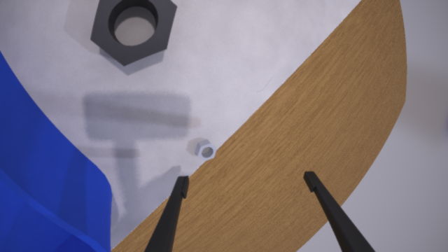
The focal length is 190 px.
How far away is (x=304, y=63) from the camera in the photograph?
1353mm

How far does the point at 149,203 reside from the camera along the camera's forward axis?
0.440 feet

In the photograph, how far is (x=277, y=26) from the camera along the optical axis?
122 mm

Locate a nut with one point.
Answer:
[207, 154]

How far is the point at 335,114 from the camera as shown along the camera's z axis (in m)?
1.805

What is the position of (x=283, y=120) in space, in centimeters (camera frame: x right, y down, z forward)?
(48.5, -4.3, 147.5)

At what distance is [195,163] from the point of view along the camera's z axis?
0.451 ft

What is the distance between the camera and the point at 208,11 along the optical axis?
0.328ft

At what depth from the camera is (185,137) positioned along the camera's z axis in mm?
126

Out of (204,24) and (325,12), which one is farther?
(325,12)

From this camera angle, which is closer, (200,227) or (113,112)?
(113,112)

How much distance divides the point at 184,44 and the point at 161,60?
17mm

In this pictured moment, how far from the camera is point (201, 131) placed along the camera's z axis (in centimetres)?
13.0

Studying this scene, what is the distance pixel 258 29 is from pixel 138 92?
0.090 m

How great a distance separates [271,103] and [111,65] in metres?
1.345

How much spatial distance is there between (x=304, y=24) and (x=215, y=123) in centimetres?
11.1

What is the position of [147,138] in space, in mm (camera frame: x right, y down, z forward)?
(-50, 8, 115)

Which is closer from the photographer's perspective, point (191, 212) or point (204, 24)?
point (204, 24)
